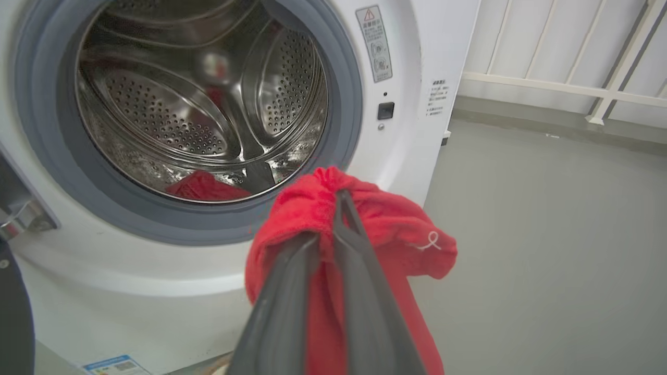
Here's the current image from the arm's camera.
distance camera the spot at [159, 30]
The spot at [159, 30] sits about 49.3 cm away.
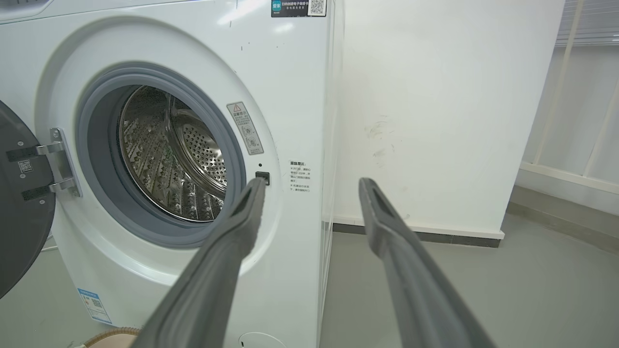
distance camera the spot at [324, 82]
The spot at [324, 82] sits about 30.3 cm away.
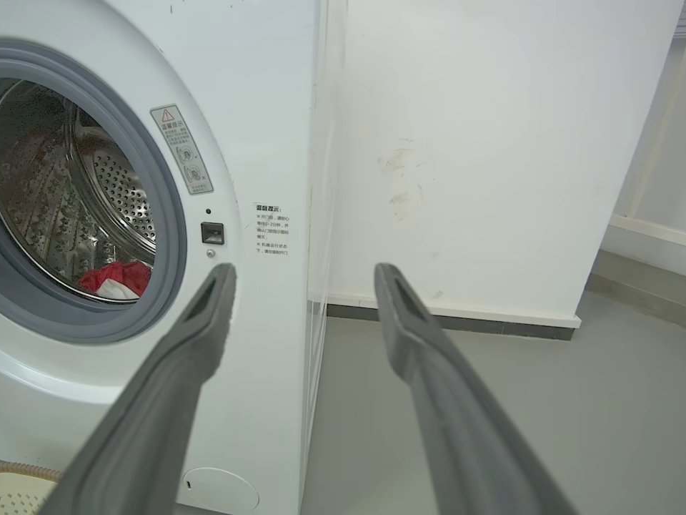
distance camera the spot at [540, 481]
The spot at [540, 481] sits about 5.8 cm away.
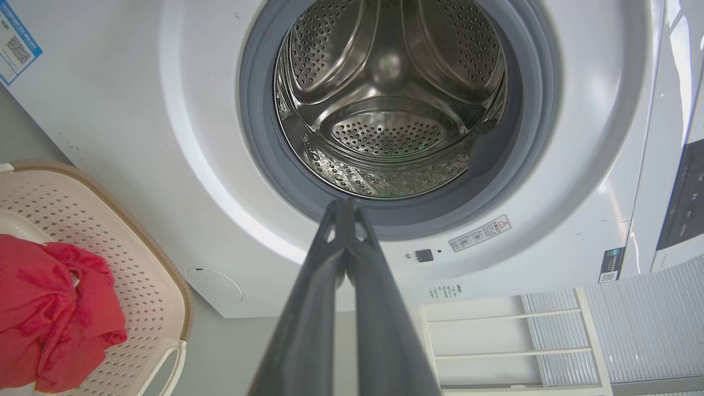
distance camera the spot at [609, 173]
The spot at [609, 173] sits about 27.7 cm away.
